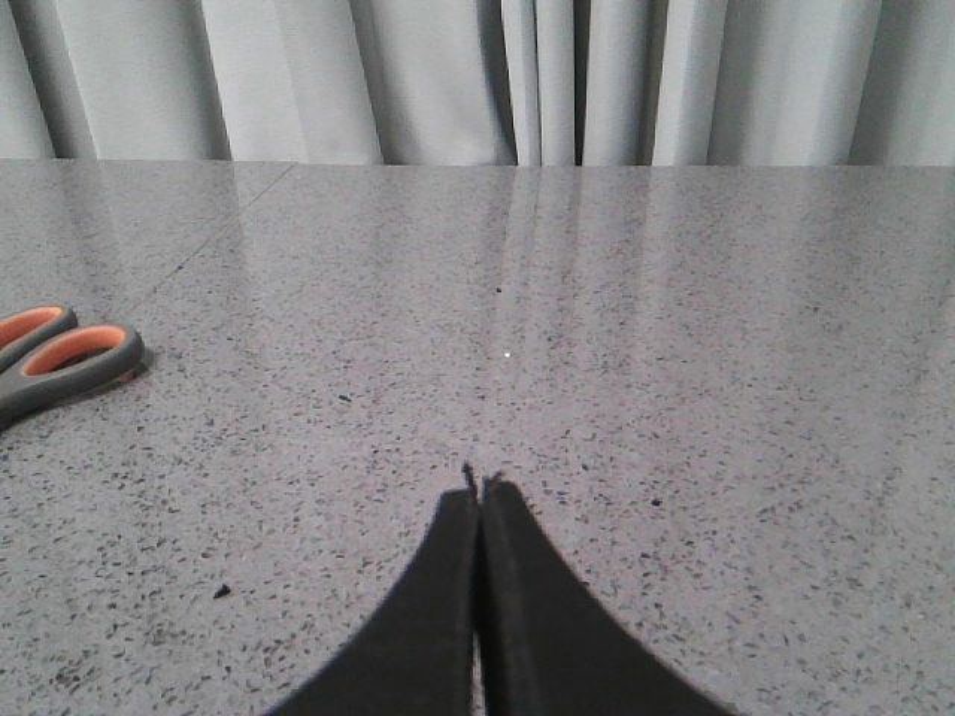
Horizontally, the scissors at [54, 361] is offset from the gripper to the left.
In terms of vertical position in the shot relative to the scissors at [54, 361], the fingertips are further down.
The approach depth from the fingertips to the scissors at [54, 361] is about 7 inches.
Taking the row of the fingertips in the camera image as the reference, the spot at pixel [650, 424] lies above it.
